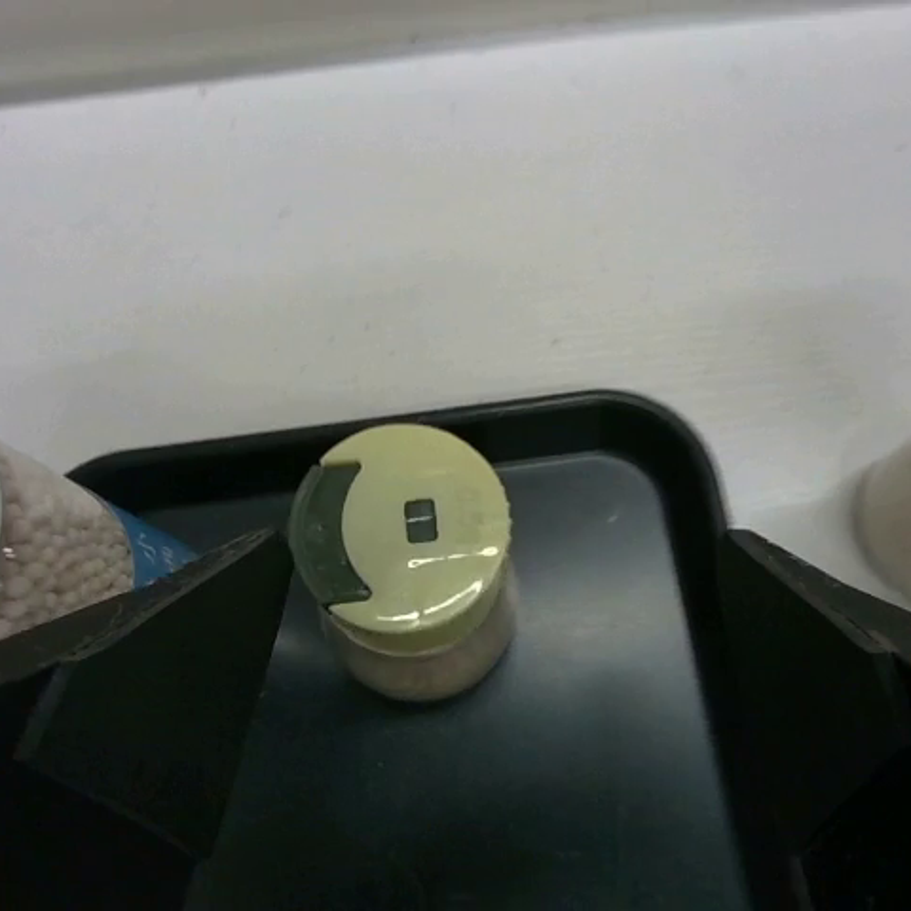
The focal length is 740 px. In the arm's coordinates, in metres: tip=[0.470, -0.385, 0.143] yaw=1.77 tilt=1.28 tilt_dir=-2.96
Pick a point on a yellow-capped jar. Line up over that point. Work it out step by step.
Yellow-capped jar: at (399, 522)
Spot straight below the gripper: (499, 560)
Gap right in the image ≈ -0.021 m
Gap up in the image ≈ 0.008 m
Image right, in the arm's axes = (cos(yaw), sin(yaw)) = (cos(1.77), sin(1.77)) = (-0.198, 0.980)
Image up, in the arm's axes = (-sin(yaw), cos(yaw)) = (-0.980, -0.198)
Move = gap right · image right + gap up · image up = -0.021 · (-0.198, 0.980) + 0.008 · (-0.980, -0.198) = (-0.004, -0.022) m
Goal = tip + move = (0.470, -0.385) + (-0.004, -0.022) = (0.466, -0.407) m
Length of the move = √((-0.004)² + (-0.022)²) = 0.022 m
Lined up already (within 0.02 m)? 0.022 ≥ 0.02, so no
